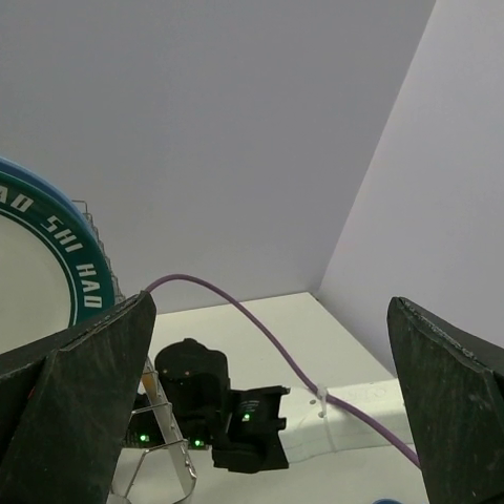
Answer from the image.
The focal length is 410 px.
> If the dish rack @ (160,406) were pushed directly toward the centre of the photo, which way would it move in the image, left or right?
right
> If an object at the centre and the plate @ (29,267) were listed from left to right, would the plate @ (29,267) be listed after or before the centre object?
before
